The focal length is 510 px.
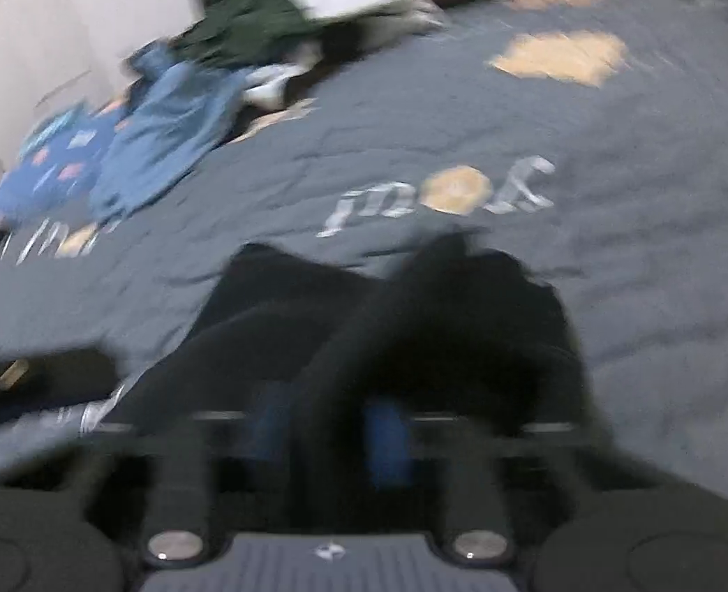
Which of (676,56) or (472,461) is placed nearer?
(472,461)

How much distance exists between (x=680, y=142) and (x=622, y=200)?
10.9 cm

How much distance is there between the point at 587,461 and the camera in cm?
7.5

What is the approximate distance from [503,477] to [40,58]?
258.3 cm

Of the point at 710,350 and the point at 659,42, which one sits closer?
the point at 710,350

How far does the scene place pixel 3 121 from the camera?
67.66 inches

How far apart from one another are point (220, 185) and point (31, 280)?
29.9 centimetres

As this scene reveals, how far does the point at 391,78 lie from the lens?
79.7 cm

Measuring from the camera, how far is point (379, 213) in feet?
1.474

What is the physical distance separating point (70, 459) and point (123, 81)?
2.603m

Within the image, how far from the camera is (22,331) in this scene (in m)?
0.501

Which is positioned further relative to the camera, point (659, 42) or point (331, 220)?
point (659, 42)

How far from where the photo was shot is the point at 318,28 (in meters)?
0.916

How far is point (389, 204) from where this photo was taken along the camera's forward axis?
0.455m

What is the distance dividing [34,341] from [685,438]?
56.7cm

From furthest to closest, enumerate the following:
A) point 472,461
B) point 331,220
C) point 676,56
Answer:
1. point 676,56
2. point 331,220
3. point 472,461

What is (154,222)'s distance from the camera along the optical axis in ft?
2.024

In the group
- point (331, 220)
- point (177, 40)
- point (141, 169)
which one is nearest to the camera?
point (331, 220)

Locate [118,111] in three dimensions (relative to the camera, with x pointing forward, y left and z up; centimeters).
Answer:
(114.1, 61.3, 46.0)

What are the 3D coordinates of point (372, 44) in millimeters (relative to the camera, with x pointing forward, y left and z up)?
(1028, -24, 539)

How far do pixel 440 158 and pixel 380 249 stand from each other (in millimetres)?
148

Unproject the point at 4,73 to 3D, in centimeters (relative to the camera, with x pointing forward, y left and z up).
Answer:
(169.4, 154.0, 94.8)

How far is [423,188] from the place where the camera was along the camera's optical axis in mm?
460
